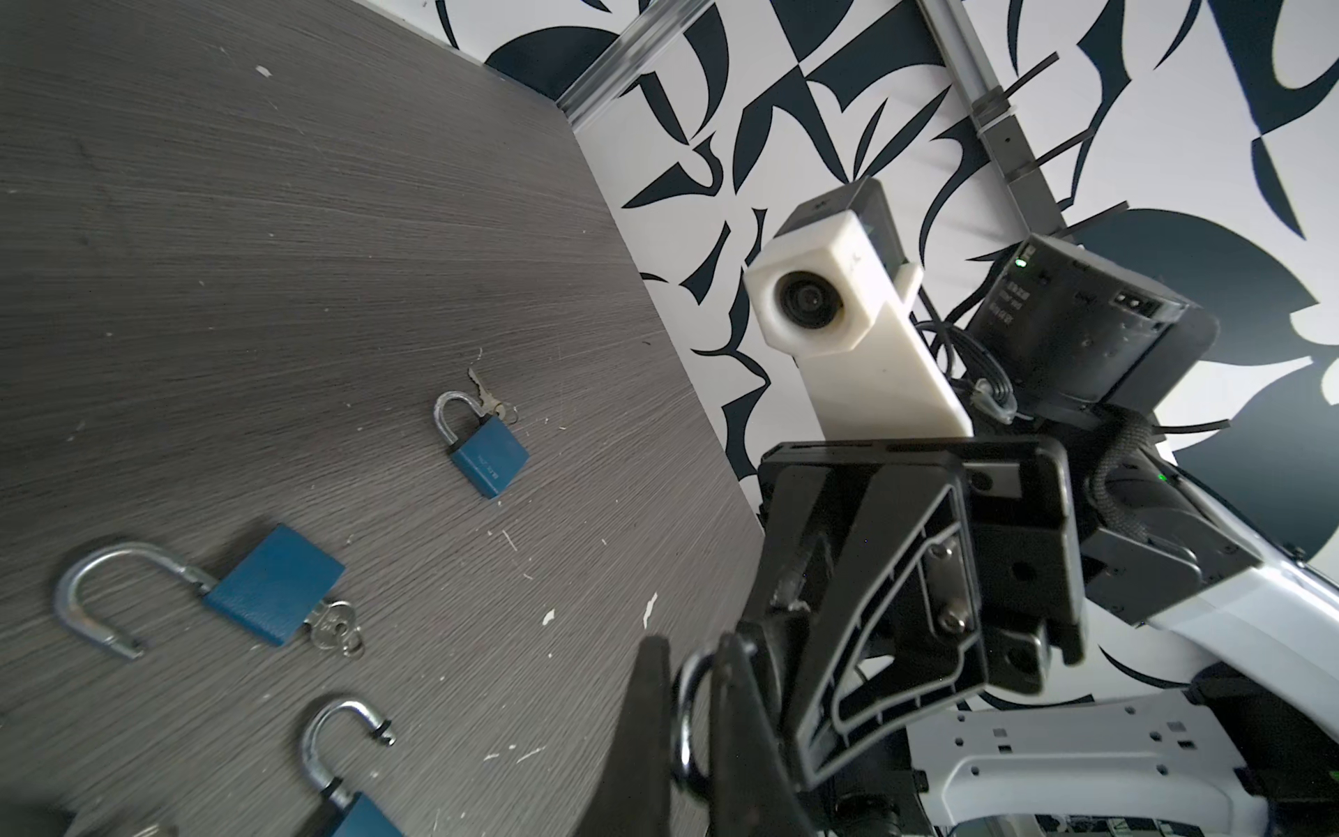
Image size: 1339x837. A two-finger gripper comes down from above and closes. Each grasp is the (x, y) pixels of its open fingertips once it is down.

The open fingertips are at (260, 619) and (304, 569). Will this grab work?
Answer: No

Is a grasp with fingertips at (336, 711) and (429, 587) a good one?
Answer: No

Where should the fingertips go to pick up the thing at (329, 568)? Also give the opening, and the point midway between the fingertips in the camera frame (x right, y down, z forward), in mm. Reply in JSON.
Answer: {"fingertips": [[239, 672], [345, 547]], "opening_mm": 59, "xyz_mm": [-179, 88, 215]}

